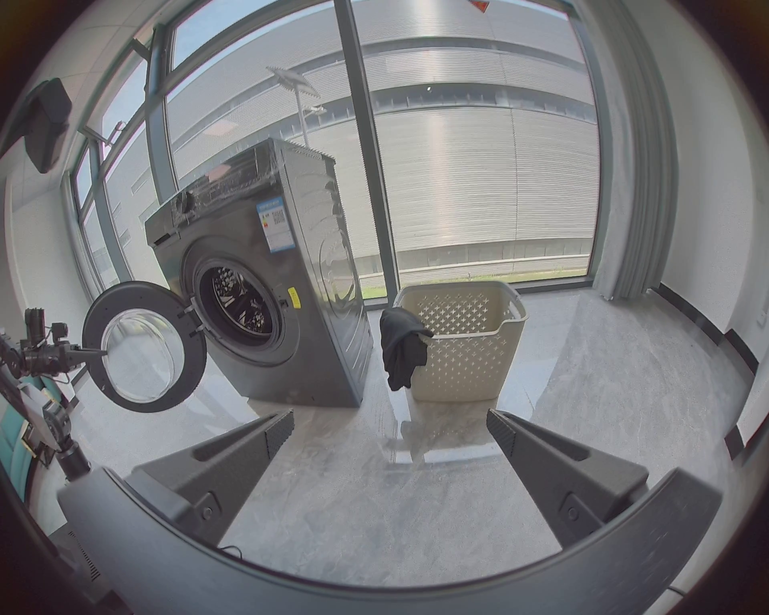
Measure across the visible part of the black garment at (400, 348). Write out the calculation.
True span ~ 11.3 cm
Edges: (382, 350), (426, 346)
Apparent span = sqrt((426 - 382)**2 + (350 - 346)**2) = 44 px
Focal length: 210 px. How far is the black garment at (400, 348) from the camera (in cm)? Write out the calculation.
Distance from the camera = focal length * true span / apparent span = 210 * 11.3 / 44 = 53.9 cm
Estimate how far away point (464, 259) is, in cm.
119.5
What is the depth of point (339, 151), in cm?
88.7
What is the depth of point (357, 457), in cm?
55.8
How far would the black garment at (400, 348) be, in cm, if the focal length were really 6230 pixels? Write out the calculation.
Distance from the camera = focal length * true span / apparent span = 6230 * 11.3 / 44 = 1600.0 cm
